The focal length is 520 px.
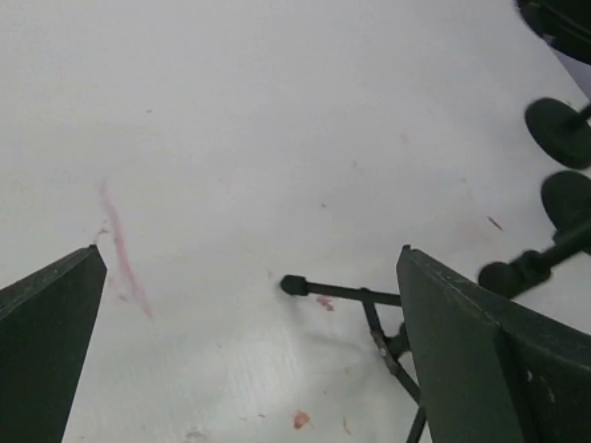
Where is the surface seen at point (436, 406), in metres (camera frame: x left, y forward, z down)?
(-0.031, 0.120, 0.041)

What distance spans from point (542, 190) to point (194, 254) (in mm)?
427

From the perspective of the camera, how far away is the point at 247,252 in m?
0.407

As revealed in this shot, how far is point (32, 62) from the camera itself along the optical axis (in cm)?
40.8

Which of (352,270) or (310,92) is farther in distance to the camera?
(310,92)

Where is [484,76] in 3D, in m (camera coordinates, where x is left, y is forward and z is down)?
(-0.251, 0.693, -0.192)

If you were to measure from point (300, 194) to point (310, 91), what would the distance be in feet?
0.432

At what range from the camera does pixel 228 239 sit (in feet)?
1.330

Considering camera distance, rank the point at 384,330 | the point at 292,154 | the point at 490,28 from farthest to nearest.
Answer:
the point at 490,28 > the point at 292,154 > the point at 384,330

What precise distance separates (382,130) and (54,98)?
0.319 m

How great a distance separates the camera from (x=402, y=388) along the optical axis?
0.406 m

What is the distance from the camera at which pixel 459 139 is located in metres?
0.597

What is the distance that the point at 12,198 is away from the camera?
0.348 meters

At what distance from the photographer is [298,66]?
0.544m

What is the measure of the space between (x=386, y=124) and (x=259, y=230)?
0.698 ft

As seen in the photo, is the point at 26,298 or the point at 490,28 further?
the point at 490,28

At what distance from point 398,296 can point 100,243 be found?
23.0cm

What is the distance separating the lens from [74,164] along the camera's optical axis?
0.381 metres

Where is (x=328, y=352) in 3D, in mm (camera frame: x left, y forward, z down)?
(-24, 394, 97)

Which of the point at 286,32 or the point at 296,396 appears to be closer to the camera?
the point at 296,396

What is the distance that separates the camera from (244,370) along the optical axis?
36.0 cm

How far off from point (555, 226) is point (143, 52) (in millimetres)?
471

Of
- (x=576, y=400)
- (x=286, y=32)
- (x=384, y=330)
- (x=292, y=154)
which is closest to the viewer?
(x=576, y=400)
